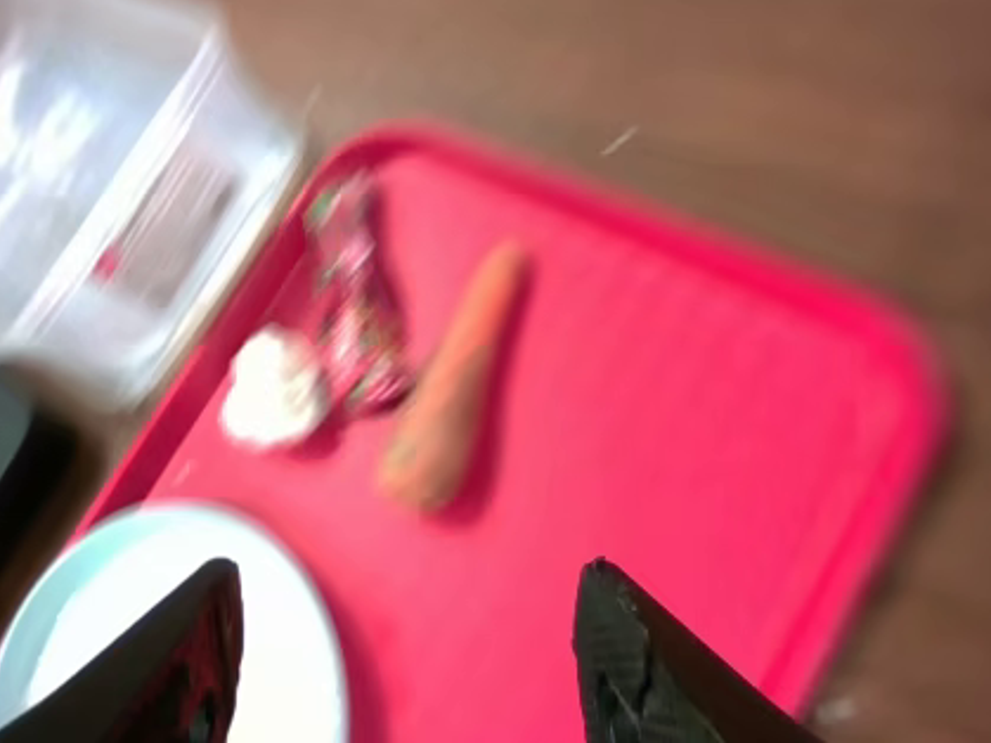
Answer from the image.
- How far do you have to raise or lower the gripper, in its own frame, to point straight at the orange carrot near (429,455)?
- Down: 113 mm.
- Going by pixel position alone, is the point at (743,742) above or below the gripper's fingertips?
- Below.
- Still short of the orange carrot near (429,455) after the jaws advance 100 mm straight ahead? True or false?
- True.
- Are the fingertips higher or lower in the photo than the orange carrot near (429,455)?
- Lower.
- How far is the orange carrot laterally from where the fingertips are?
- Right: 7 mm.
